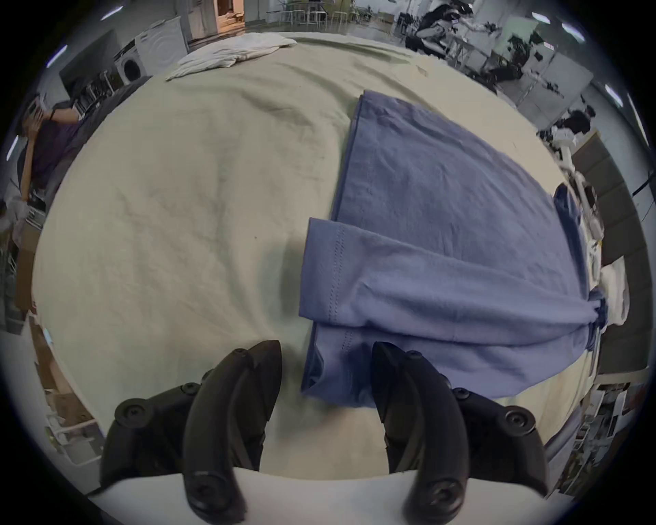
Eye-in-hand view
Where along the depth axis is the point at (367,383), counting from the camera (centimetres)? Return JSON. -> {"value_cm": 10.4}
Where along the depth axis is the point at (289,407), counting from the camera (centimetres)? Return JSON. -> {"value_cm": 9.7}
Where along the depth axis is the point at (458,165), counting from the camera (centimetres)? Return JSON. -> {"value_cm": 15.4}
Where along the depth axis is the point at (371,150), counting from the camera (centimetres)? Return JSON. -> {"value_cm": 14.6}
